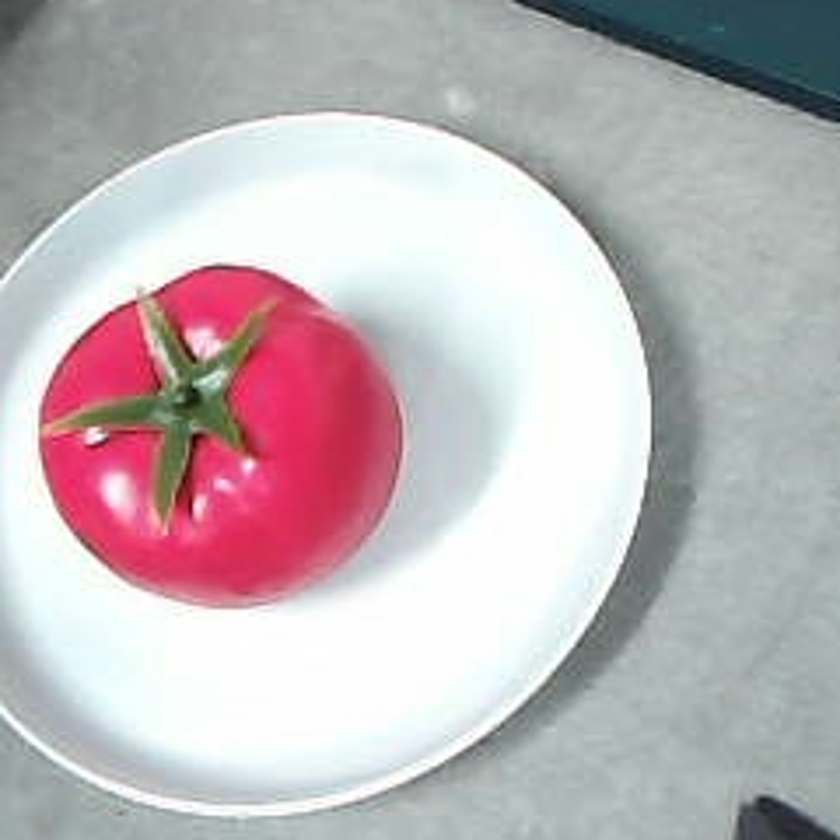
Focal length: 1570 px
If the camera turned toward the tomato at [225, 418] and badly overshot, from which edge of the view would the tomato at [225, 418] leave, right or left? right
Using clock directions with 12 straight ahead, is the tomato at [225, 418] nearer 3 o'clock or 9 o'clock for someone in front of the camera facing it? 3 o'clock
